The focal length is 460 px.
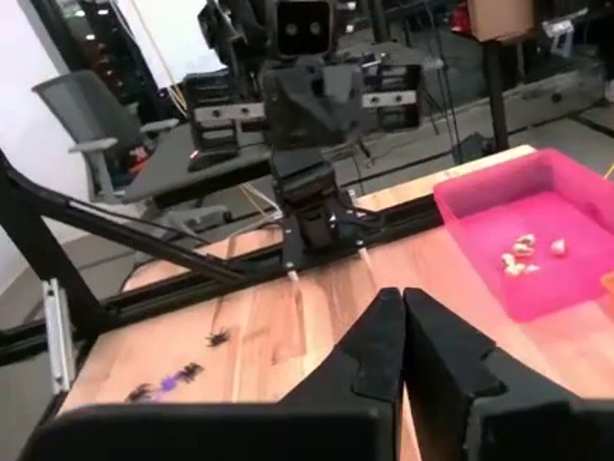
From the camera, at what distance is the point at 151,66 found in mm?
2867

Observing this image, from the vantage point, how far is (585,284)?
43.0 cm

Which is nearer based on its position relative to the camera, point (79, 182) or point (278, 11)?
point (278, 11)

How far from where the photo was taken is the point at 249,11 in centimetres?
39.1

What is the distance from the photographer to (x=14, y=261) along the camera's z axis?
3239 millimetres

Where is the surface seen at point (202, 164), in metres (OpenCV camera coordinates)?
(-0.234, -0.151, 1.079)

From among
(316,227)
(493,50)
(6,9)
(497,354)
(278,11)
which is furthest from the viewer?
(6,9)

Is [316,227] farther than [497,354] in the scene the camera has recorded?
Yes

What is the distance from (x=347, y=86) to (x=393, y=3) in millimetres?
3407

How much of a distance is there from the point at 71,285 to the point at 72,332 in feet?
0.23

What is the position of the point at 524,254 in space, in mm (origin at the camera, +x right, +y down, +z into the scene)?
(269, 30, 535)

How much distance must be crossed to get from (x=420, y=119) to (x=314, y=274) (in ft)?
1.11

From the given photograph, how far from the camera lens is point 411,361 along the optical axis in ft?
0.28

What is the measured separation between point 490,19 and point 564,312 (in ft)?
6.63

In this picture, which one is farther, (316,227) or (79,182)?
(79,182)

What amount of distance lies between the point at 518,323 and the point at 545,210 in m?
0.22

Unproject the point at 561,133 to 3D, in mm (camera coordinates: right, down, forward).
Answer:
(1615, -618, 2711)

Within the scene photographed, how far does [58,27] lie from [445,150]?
109.71 inches

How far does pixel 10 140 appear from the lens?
117.45 inches

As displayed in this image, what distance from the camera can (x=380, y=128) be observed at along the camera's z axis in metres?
0.38

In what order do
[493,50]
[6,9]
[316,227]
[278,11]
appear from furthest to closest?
[6,9], [493,50], [316,227], [278,11]

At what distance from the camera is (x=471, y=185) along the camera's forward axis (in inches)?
25.16

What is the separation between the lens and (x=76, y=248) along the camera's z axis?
3508 millimetres
